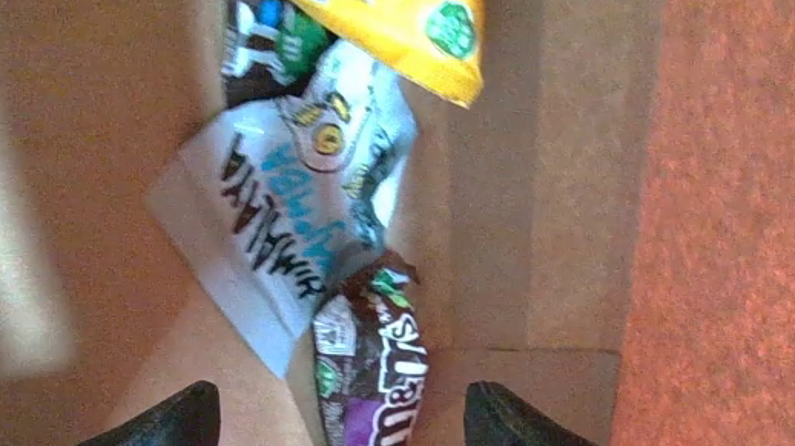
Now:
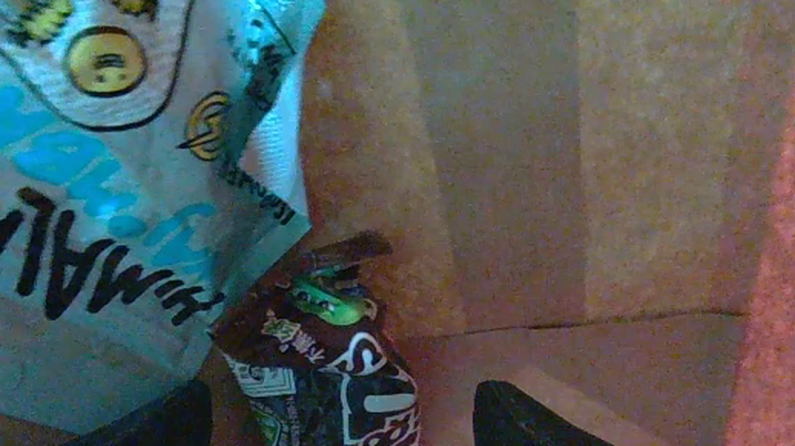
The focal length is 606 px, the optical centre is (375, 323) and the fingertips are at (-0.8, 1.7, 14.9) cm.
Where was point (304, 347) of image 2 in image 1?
[380, 309]
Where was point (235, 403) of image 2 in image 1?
[312, 357]
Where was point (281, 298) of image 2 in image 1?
[368, 282]
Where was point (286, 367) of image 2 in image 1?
[354, 333]
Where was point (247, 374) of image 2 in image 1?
[325, 338]
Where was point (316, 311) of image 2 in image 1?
[387, 294]
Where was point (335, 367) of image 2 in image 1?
[390, 329]
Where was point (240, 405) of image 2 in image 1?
[314, 359]
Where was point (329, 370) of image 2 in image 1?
[385, 332]
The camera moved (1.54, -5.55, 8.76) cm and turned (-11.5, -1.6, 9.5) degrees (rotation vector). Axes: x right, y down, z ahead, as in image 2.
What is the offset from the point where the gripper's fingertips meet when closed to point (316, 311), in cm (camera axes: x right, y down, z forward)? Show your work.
Same point in image 1: (387, 294)
Lens distortion: small
Without the rotation = (387, 294) rotated by (11.5, 1.6, -9.5) degrees = (389, 167)
Disparity in y = 167 - 311 = -144 px
Pixels from centre = 167 - 323 = -156 px
Depth = (focal length · move down - pixels from centre · move ahead) / disparity = (606 · (-5.55) - (-156) · 8.76) / (-144) = (-3363.3 - (-1366.56)) / (-144) = -1996.74 / (-144) = 13.9 cm
Right of the camera = (x - centre x) · depth / focal length = (316 - 375) · 13.9 / 606 = -1.4 cm
Down from the camera = (y - centre y) · depth / focal length = (311 - 323) · 13.9 / 606 = -0.3 cm
From the fingertips = (right, down, depth) - fingertips = (-1.4, -0.3, 13.9) - (-0.8, 1.7, 14.9) = (-0.6, -2.0, -1.0) cm
Between the fingers? no
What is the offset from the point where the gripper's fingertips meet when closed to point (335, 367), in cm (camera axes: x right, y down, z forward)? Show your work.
Same point in image 1: (390, 329)
Lens distortion: small
Without the rotation = (390, 329) rotated by (11.5, 1.6, -9.5) degrees = (398, 202)
Disparity in y = 202 - 367 = -165 px
Pixels from centre = 202 - 323 = -121 px
Depth = (focal length · move down - pixels from centre · move ahead) / disparity = (606 · (-5.55) - (-121) · 8.76) / (-165) = (-3363.3 - (-1059.96)) / (-165) = -2303.34 / (-165) = 14.0 cm
Right of the camera = (x - centre x) · depth / focal length = (335 - 375) · 14.0 / 606 = -0.9 cm
Down from the camera = (y - centre y) · depth / focal length = (367 - 323) · 14.0 / 606 = 1.0 cm
From the fingertips = (right, down, depth) - fingertips = (-0.9, 1.0, 14.0) - (-0.8, 1.7, 14.9) = (-0.1, -0.7, -0.9) cm
Between the fingers? maybe
